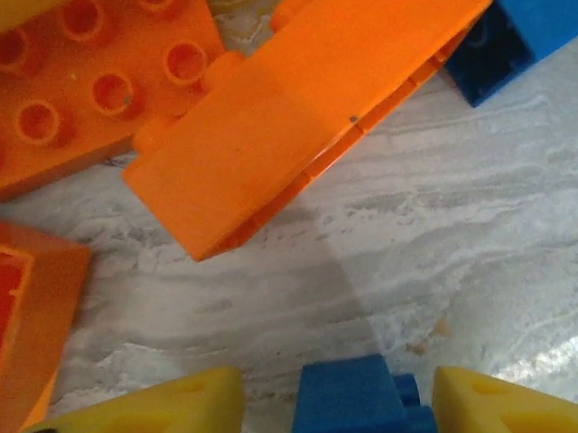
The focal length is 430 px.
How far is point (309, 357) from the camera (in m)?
0.101
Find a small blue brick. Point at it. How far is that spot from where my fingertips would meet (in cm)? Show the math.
Where the fingertips would meet: pixel (337, 390), depth ≈ 9.3 cm
Small blue brick: pixel (353, 419), depth ≈ 6.8 cm
Forward = object depth − fingertip depth = 6.8 − 9.3 = -2.5 cm
Right of the fingertips ≈ 0.2 cm
Down from the fingertips ≈ -0.5 cm
Straight-line distance = √(forward² + right² + down²) = √((-2.5)² + 0.2² + (-0.5)²) = 2.6 cm
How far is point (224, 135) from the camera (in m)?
0.068
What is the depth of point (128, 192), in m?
0.099
